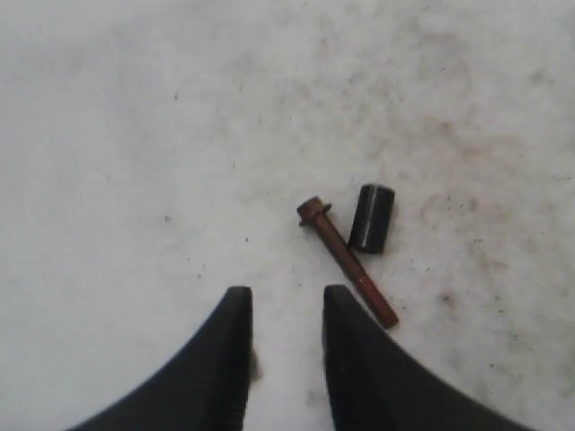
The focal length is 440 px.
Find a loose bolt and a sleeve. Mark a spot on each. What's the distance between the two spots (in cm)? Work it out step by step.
Loose bolt: pixel (347, 263), depth: about 22.0 cm
Sleeve: pixel (371, 219), depth: about 22.0 cm
Gap across the image: about 2.5 cm
Depth gap = 22.0 - 22.0 = 0.0 cm
Total distance = sqrt(gap across the image^2 + depth gap^2) = sqrt(2.5^2 + 0.0^2) = 2.5 cm
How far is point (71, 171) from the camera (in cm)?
26.3
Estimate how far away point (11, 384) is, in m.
0.23
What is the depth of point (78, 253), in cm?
24.7
